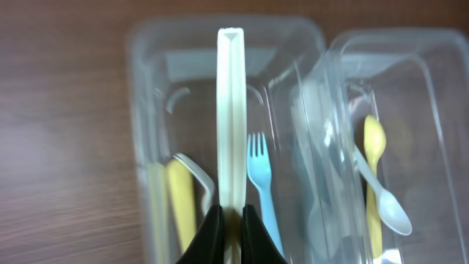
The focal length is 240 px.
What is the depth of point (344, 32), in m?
0.294
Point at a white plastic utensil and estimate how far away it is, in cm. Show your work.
Pixel: (394, 218)
Endpoints: (357, 161), (405, 234)
Size in the image = √((405 − 357)² + (234 − 161)²) = 87 px
Actual size ≈ 9.5 cm
Distance from the camera = focal length × actual size ÷ size in the image = 240 × 9.5 ÷ 87 = 26.2 cm
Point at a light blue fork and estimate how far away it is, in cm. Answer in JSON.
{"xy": [259, 171], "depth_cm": 24.8}
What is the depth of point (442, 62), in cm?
32.3
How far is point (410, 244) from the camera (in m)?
0.281
